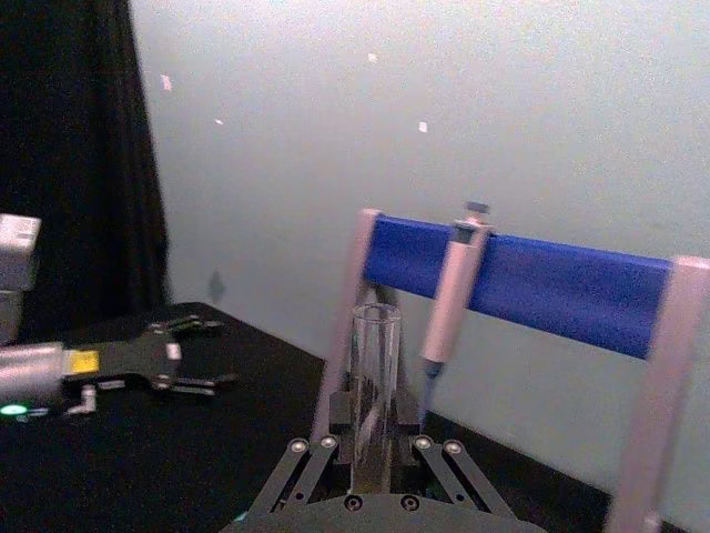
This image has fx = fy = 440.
pixel (561, 189) vs pixel (371, 424) closest ... pixel (371, 424)
estimated depth of pixel (627, 295) (centimeters) ... 30
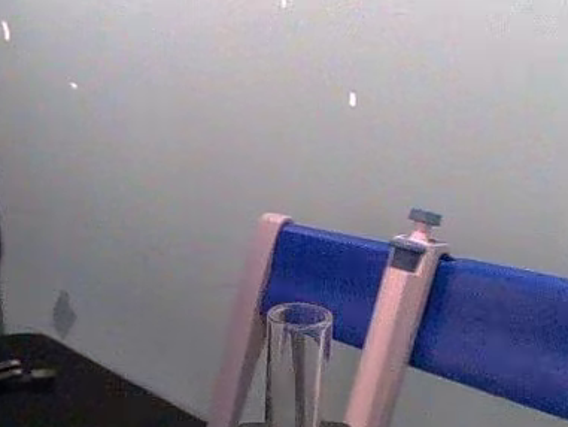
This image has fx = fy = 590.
pixel (21, 387) vs pixel (365, 414) closest ... pixel (365, 414)
estimated depth of pixel (20, 217) (centimeters) ... 91
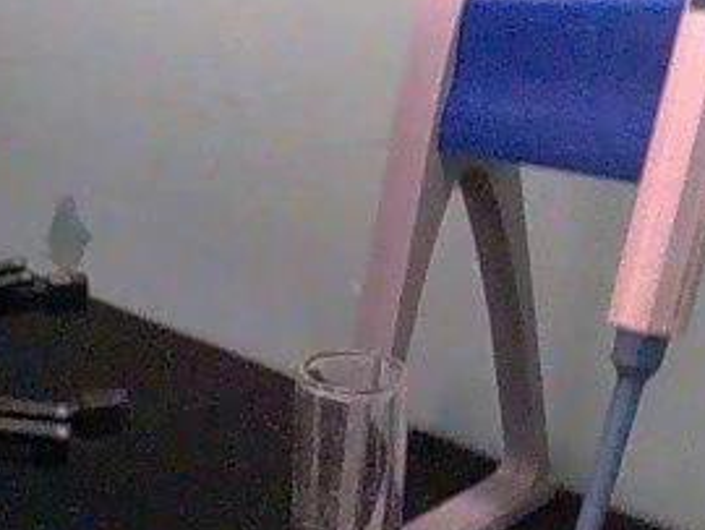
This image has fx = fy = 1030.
pixel (228, 249) vs pixel (432, 366) closest ... pixel (432, 366)
estimated depth of pixel (426, 351) (centimeters) ... 63
